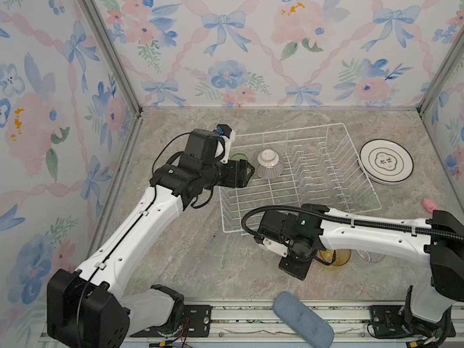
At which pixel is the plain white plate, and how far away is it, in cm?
(384, 161), 103.3 cm
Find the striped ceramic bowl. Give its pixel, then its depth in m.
(269, 166), 0.970 m
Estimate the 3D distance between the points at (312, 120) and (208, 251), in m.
0.628
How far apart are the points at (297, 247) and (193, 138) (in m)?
0.294
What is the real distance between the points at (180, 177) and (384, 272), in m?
0.643
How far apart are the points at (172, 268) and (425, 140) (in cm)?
98.4
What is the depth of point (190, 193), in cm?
55.1
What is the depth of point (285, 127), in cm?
117.7
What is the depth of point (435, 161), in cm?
106.8
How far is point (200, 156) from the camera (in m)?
0.594
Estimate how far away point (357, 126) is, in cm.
117.7
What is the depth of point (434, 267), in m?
0.427
